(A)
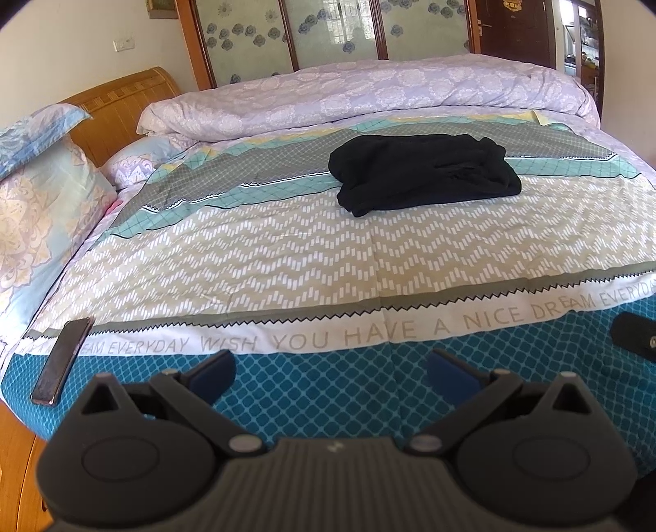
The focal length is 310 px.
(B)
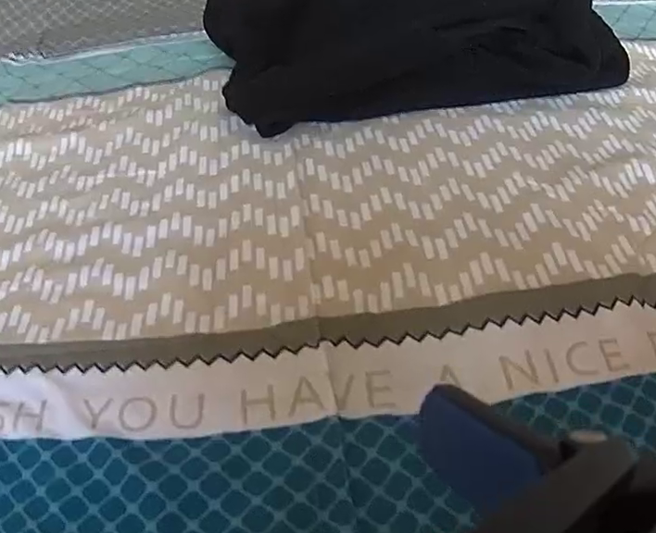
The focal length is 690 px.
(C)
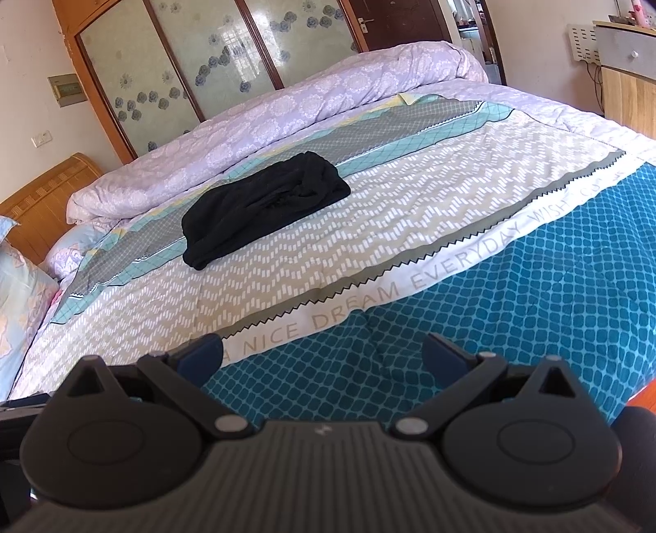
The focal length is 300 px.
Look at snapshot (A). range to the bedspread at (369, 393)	22 cm
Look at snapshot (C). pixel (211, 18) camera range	155 cm
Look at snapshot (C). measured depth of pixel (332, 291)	31 cm
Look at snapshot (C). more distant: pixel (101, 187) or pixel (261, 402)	pixel (101, 187)
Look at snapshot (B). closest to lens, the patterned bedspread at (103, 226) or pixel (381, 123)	the patterned bedspread at (103, 226)
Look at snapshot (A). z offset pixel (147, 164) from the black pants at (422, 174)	39 cm
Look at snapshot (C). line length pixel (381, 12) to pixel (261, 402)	265 cm
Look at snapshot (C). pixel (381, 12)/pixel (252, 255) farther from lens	pixel (381, 12)
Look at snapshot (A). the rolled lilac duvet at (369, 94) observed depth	86 cm
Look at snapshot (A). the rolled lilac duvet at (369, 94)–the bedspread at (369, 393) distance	96 cm
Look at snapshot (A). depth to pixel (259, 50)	166 cm
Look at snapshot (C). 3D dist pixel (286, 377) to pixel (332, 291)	10 cm
